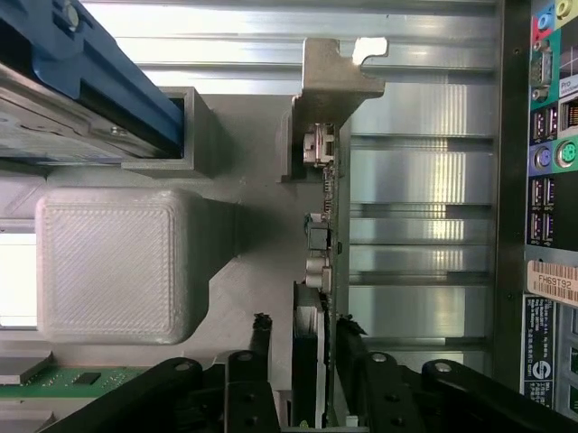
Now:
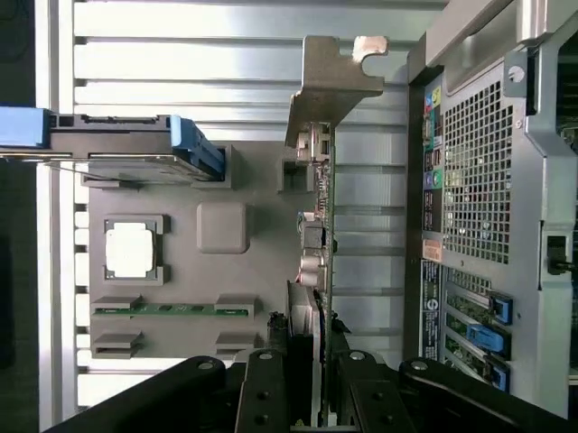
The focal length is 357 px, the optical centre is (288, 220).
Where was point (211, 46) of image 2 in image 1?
out of view
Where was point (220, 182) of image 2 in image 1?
[176, 160]
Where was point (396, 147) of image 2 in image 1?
[477, 108]
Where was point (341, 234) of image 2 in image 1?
[381, 249]
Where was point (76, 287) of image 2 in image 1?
out of view
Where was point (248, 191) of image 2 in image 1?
[231, 179]
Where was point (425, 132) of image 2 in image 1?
[538, 74]
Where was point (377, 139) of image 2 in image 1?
[444, 94]
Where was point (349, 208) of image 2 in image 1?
[393, 208]
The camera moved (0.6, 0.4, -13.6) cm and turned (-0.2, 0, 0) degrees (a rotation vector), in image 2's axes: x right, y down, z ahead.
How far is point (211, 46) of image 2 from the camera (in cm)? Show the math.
In image 1: out of view, so can't triangulate
Depth ≈ 34.0 cm
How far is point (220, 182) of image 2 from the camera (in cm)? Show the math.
In image 1: (176, 160)
Lens distortion: small
With the camera's turn undone = (176, 160) rotated by (0.2, 0, 0) degrees = (176, 159)
Parallax in x = 176 − 220 = -44 px
Pixels from centre = 176 − 288 = -112 px
Depth = (focal length × move right − pixels from centre × move ahead) ÷ parallax = (357 × 0.6 − (-112) × (-13.6)) ÷ (-44) = (214.2 − 1523.2) ÷ (-44) = -1309 ÷ (-44) = 29.8 cm
